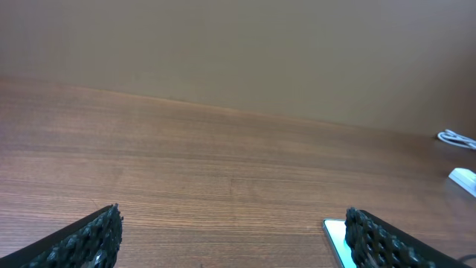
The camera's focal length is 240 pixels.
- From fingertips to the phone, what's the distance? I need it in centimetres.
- approx. 29.0 centimetres
